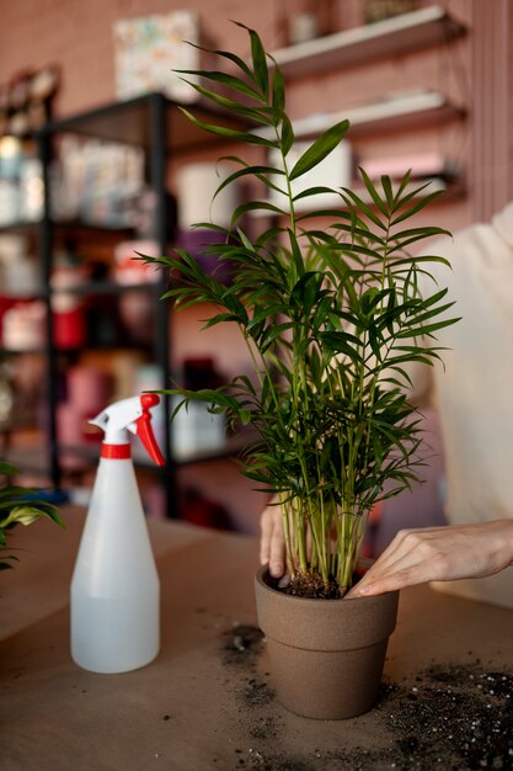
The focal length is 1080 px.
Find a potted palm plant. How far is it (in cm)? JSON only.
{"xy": [316, 375], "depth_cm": 106.1}
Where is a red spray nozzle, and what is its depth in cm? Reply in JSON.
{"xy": [148, 429], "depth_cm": 110.7}
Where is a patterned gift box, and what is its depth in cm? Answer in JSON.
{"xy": [155, 54], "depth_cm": 313.5}
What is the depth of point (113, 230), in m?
3.348
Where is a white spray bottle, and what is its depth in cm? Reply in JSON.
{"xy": [116, 554], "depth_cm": 110.8}
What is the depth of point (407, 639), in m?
1.206
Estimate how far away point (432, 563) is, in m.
1.038
